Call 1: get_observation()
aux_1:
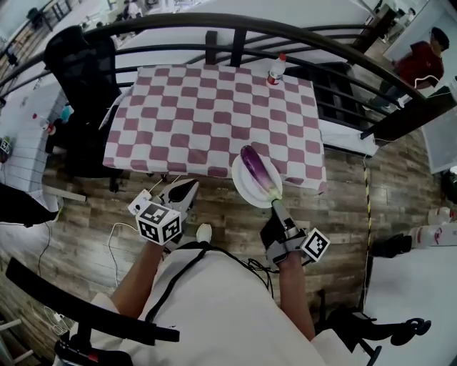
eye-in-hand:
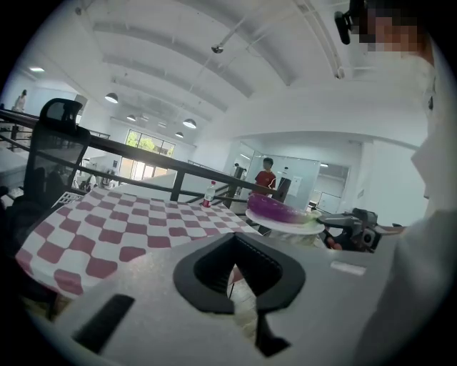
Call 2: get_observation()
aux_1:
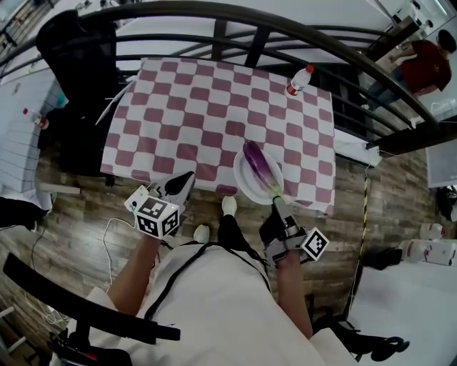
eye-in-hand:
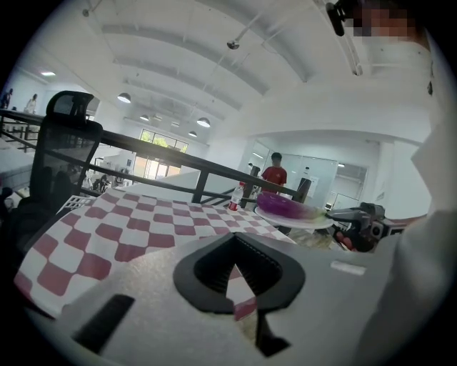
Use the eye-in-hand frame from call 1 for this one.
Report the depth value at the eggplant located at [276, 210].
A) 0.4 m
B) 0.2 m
B
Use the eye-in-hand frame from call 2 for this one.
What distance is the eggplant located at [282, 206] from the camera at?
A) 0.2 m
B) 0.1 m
A
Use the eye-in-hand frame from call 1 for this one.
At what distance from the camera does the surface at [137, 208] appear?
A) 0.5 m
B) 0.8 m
A
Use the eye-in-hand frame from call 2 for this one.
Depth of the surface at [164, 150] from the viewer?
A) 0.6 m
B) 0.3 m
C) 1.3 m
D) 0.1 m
A
